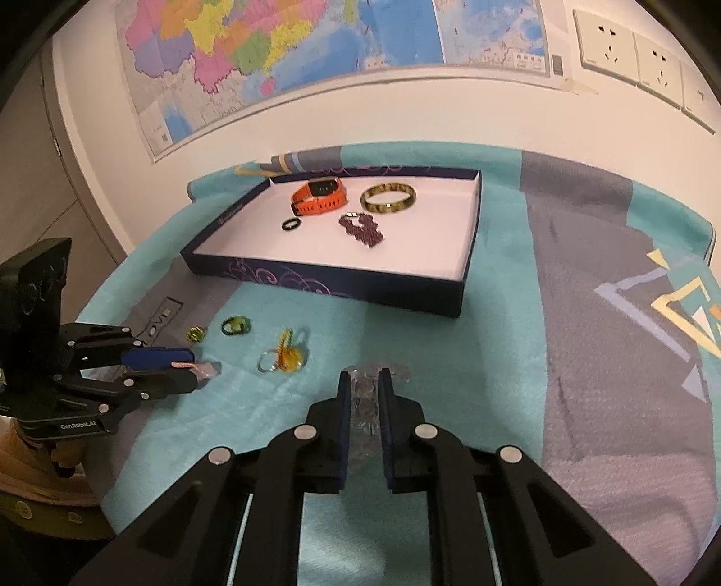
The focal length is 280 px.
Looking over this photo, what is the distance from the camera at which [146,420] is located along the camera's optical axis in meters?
0.16

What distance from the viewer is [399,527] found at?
9.6cm

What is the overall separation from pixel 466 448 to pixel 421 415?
23 millimetres

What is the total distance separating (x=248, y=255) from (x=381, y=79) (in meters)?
0.29

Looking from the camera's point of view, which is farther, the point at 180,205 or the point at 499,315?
the point at 180,205

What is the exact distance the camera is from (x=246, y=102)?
13.84 inches

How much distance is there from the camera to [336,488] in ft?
0.21

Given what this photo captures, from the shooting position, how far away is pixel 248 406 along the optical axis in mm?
155

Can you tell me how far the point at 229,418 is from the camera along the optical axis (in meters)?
0.15

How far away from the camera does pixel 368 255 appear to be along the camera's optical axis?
0.23m

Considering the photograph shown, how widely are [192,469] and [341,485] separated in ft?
0.14

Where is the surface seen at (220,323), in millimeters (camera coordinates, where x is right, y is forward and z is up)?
(-121, 213, -10)

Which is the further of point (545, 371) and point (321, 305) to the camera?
point (321, 305)

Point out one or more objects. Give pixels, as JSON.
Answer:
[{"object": "clear crystal bracelet", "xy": [373, 387]}]

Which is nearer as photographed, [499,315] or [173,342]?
[499,315]

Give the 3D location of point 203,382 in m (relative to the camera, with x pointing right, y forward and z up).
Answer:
(-0.116, 0.174, -0.051)

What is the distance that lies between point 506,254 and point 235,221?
31.9 centimetres

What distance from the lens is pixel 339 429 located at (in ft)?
0.27
